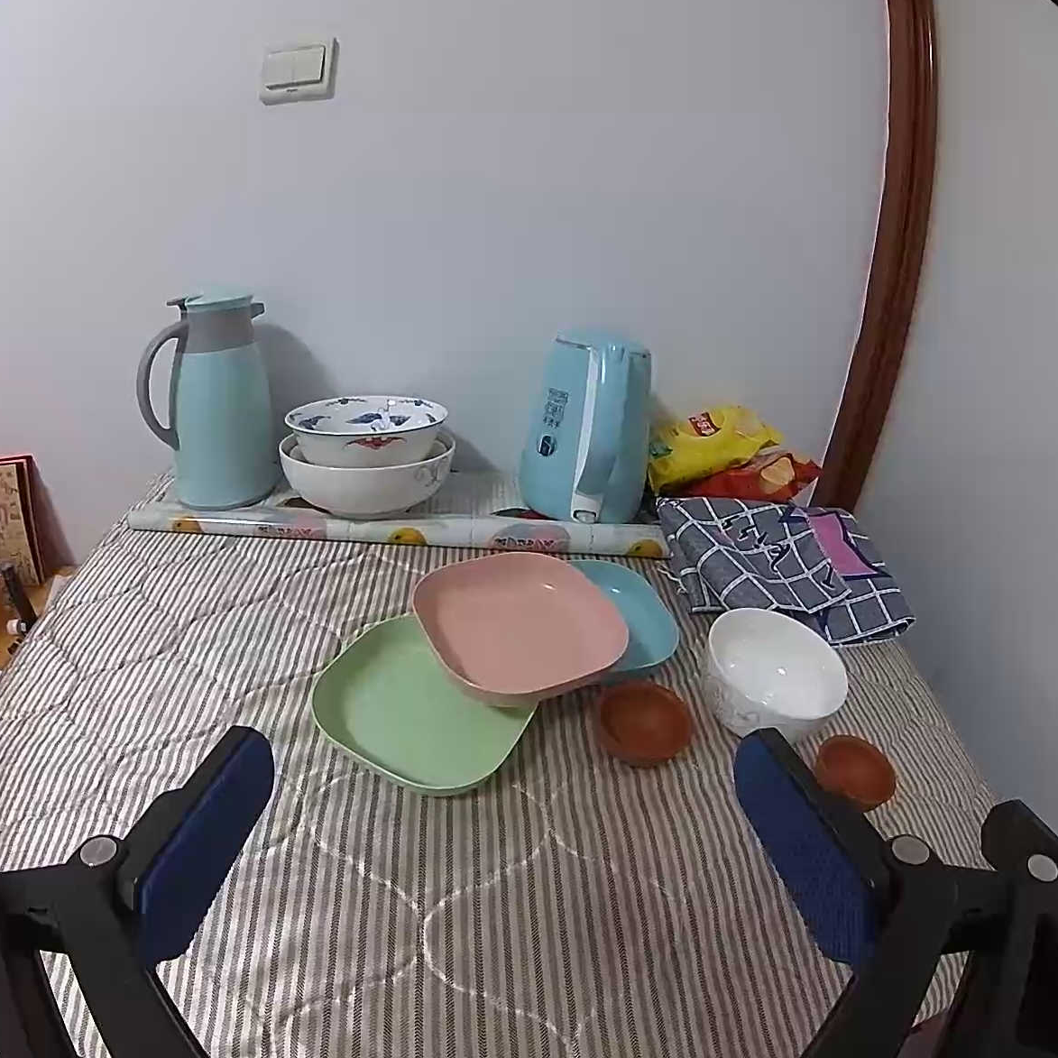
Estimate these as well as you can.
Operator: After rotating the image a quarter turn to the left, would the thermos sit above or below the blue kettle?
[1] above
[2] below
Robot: 2
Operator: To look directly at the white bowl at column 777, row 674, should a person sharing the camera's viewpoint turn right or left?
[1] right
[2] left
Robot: 1
